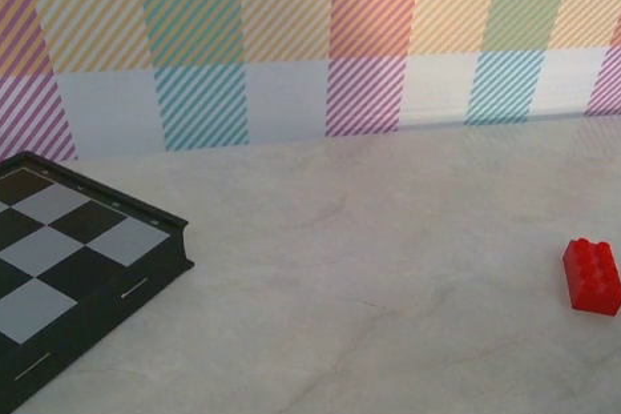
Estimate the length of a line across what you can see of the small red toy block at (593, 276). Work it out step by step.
True size ~ 3.6 cm
Edges: (568, 282), (617, 272)
Size in pixels = sqrt((617 - 568)**2 + (282 - 272)**2) = 50 px
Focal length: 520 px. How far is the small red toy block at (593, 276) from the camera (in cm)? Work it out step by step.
Depth = focal length * true size / size in pixels = 520 * 3.6 / 50 = 37.4 cm
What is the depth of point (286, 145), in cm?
55.4
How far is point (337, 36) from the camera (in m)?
0.524
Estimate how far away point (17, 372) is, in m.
0.291
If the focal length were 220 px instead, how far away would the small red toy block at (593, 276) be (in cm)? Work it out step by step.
Depth = focal length * true size / size in pixels = 220 * 3.6 / 50 = 15.8 cm
